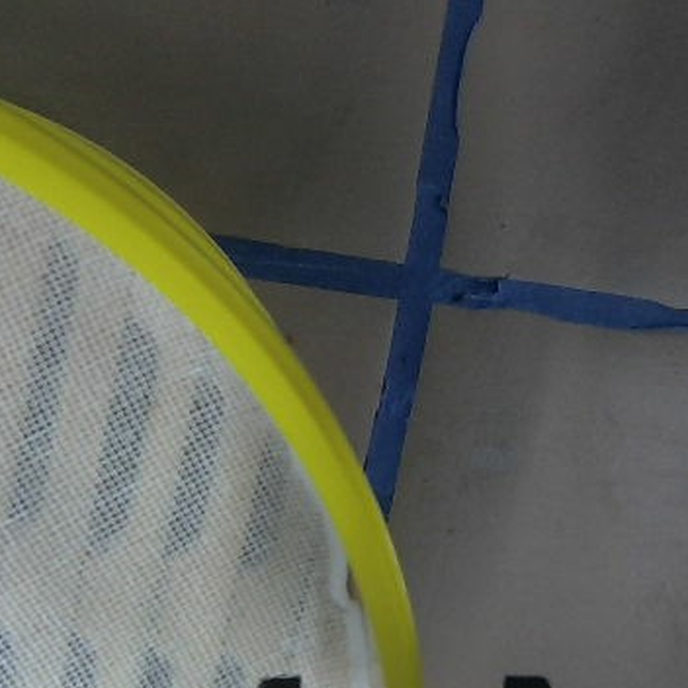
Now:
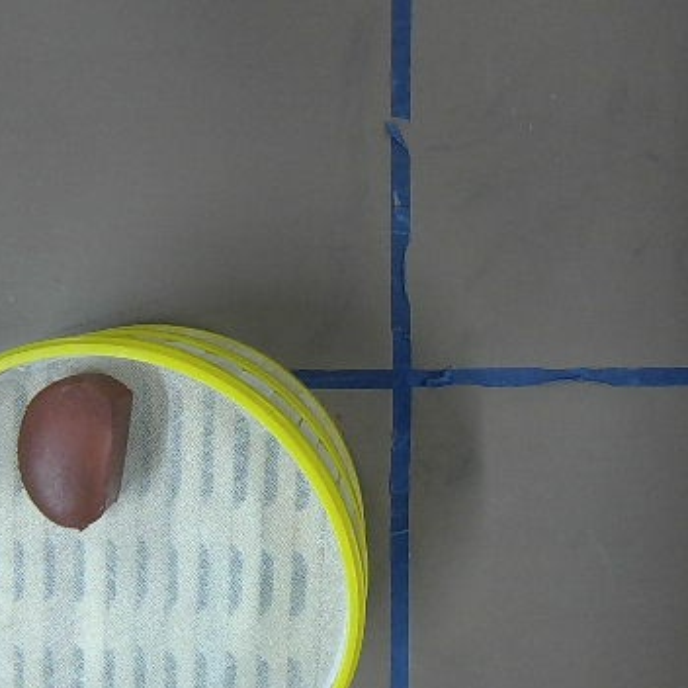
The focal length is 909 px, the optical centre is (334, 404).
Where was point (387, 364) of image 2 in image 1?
[397, 253]
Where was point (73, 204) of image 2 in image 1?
out of view
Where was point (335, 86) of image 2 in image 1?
out of view
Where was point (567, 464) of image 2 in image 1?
[661, 472]
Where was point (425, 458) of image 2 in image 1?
[433, 436]
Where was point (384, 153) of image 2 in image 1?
out of view
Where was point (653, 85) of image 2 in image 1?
out of view
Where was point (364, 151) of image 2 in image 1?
out of view
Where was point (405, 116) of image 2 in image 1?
out of view
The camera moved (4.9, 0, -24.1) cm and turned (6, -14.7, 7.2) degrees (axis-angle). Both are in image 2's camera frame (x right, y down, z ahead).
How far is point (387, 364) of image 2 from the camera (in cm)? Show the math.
In image 1: (397, 253)
Lens distortion: small
Corrected for the turn = (397, 253) rotated by (-6, 14.7, -7.2) degrees = (624, 323)
Disparity in x = 624 − 387 = 237 px
Pixels from centre = 624 − 334 = 290 px
Depth = (focal length × move right − pixels from centre × move ahead) / disparity = (909 × 4.9 − 290 × (-24.1)) / 237 = (4454.1 − (-6989)) / 237 = 11443.1 / 237 = 48.3 cm
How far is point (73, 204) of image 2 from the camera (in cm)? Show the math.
In image 1: out of view, so can't triangulate
Depth by eye ≈ 47.6 cm
